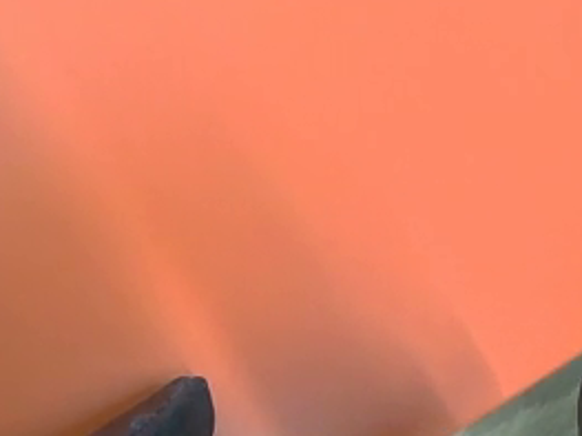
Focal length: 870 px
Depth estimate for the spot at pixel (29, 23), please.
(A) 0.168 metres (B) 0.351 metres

A

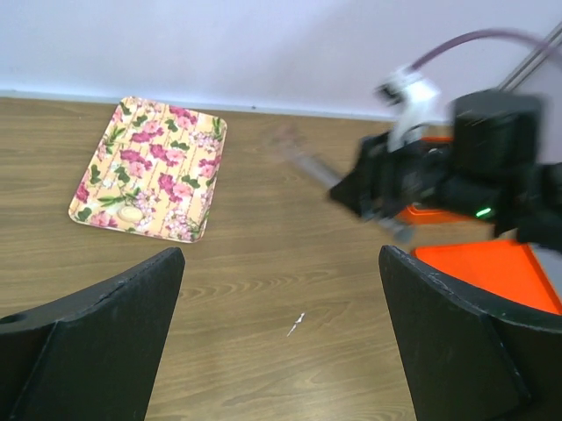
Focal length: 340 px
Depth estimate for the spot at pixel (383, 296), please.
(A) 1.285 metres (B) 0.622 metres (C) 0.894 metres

B

